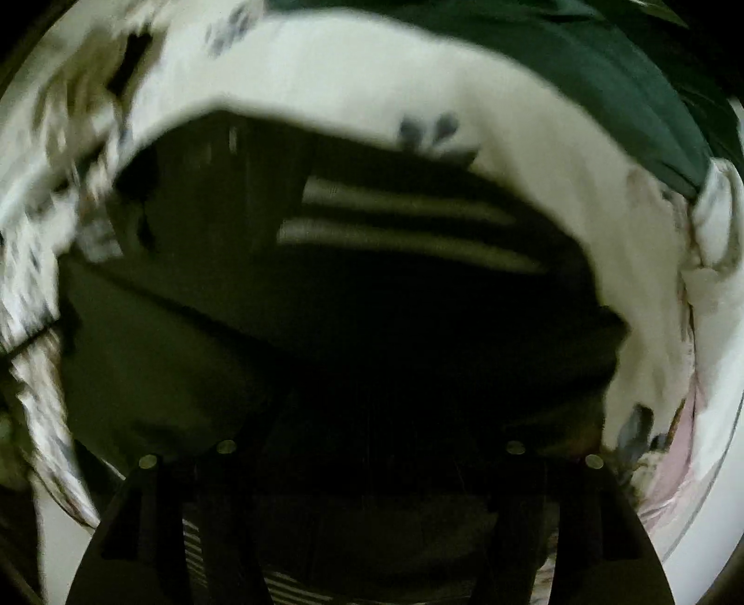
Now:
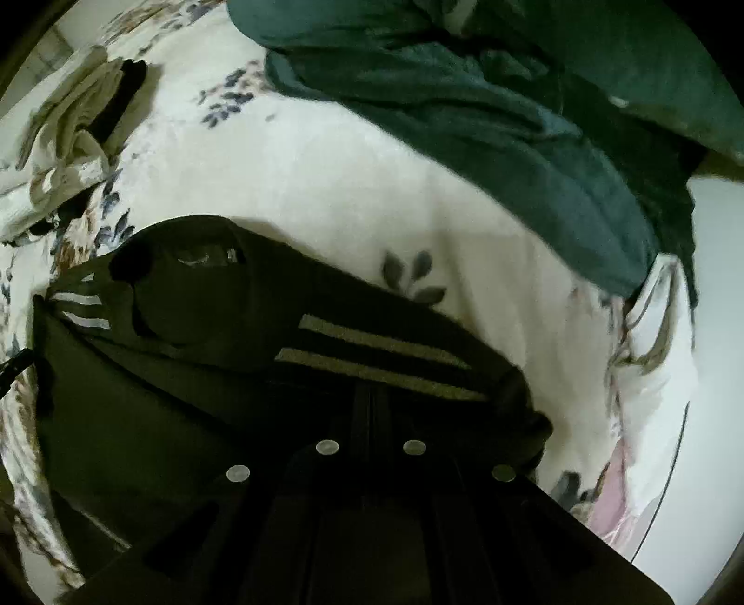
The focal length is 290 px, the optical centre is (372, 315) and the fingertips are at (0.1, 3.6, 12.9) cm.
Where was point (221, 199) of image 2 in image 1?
[225, 104]
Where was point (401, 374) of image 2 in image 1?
[426, 238]
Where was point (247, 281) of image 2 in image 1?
[243, 163]
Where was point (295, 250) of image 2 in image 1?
[299, 127]
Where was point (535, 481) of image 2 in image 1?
[604, 415]
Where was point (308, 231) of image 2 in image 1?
[314, 110]
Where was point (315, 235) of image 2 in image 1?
[322, 112]
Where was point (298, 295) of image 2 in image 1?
[298, 162]
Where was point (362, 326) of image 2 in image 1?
[375, 185]
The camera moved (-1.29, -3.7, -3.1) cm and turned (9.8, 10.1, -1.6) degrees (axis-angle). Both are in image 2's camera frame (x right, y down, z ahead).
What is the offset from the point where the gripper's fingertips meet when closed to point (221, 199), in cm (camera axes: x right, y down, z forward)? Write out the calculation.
Same point in image 1: (225, 104)
Lens distortion: too large to triangulate
Depth by eye ≈ 16.6 cm
Right of the camera ≈ -10.3 cm
Down from the camera ≈ -7.9 cm
From the fingertips = (right, down, depth) − fingertips = (-10.3, -7.9, 16.6) − (0.1, 3.6, 12.9) = (-10.4, -11.5, 3.7) cm
Between the fingers? no
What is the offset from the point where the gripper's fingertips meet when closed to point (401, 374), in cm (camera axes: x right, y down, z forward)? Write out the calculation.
Same point in image 1: (426, 238)
Lens distortion: small
Corrected for the turn = (426, 238) rotated by (-9.8, -10.1, 1.6) degrees = (375, 291)
Parallax in y = 291 − 374 = -83 px
Pixels from centre = 291 − 315 = -24 px
Depth = (focal length × move down − pixels from centre × move ahead) / parallax = (290 × (-3.7) − (-24) × (-3.1)) / (-83) = (-1073 − 74.4) / (-83) = -1147.4 / (-83) = 13.8 cm
Right of the camera = (x − centre x) × depth / focal length = (401 − 372) × 13.8 / 290 = 1.4 cm
Down from the camera = (y − centre y) × depth / focal length = (374 − 315) × 13.8 / 290 = 2.8 cm
From the fingertips = (right, down, depth) − fingertips = (1.4, 2.8, 13.8) − (0.1, 3.6, 12.9) = (1.3, -0.8, 0.9) cm
Between the fingers? maybe
